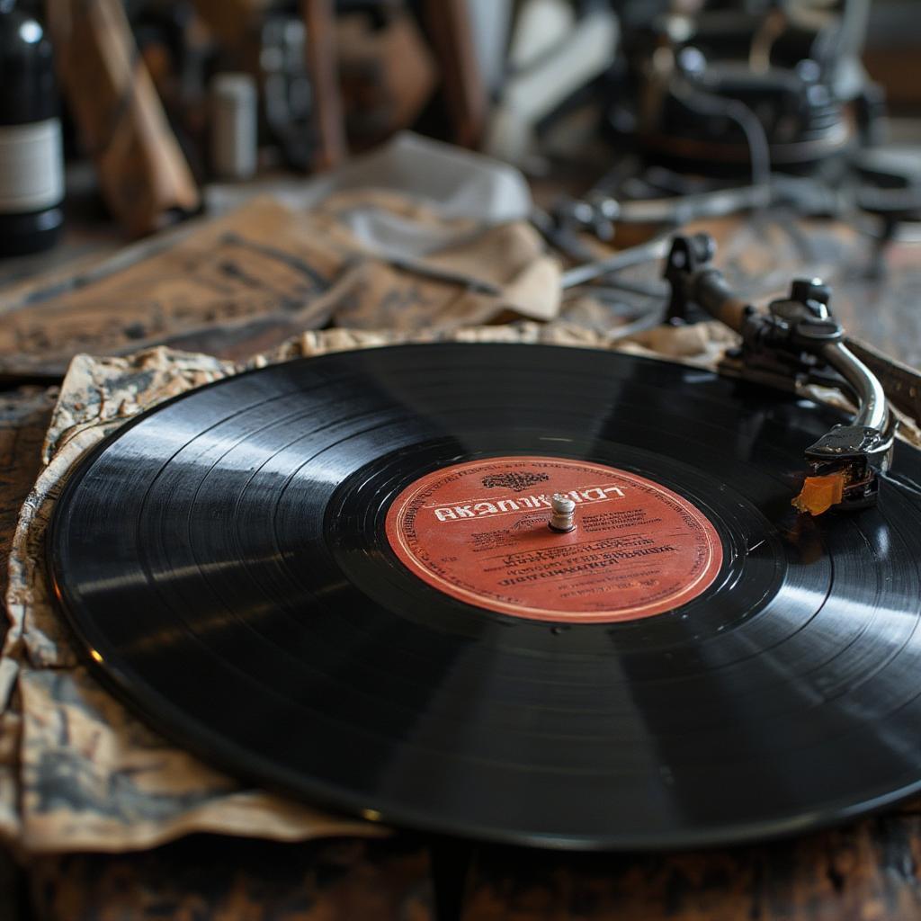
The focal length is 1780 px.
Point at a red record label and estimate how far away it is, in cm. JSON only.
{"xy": [540, 562], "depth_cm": 51.3}
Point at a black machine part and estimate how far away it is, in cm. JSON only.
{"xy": [793, 361], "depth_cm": 61.8}
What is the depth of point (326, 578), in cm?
49.4
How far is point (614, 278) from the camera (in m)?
0.81
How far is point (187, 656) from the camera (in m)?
0.46
